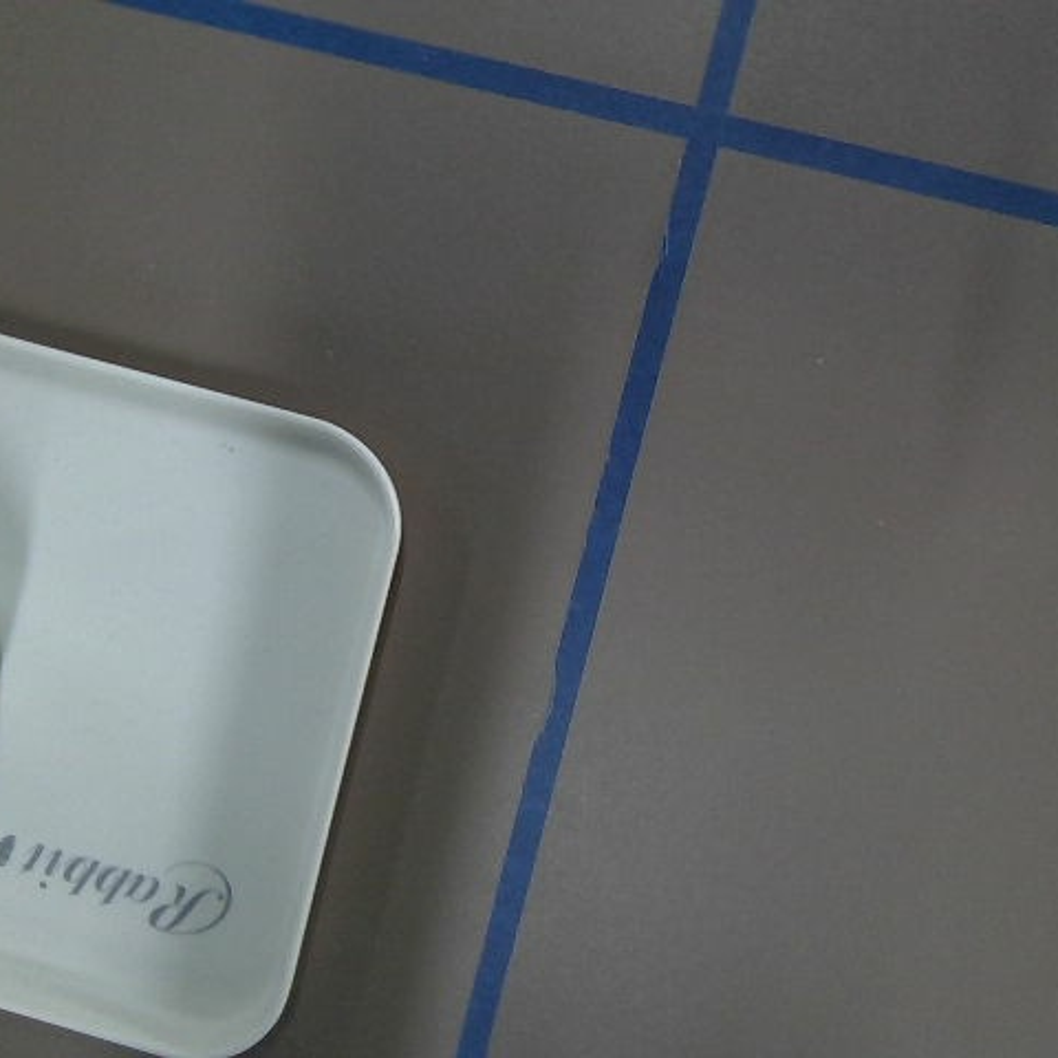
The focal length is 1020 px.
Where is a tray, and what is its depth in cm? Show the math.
Position in the image: (177, 549)
Edges: (11, 1010), (166, 381)
Apparent span = sqrt((166 - 11)^2 + (1010 - 381)^2) = 648 px
Actual span ≈ 22.6 cm
Depth = focal length * actual span / apparent span = 1020 * 22.6 / 648 = 35.6 cm
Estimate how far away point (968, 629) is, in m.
0.33
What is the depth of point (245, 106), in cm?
32.7
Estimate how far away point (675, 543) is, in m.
0.33
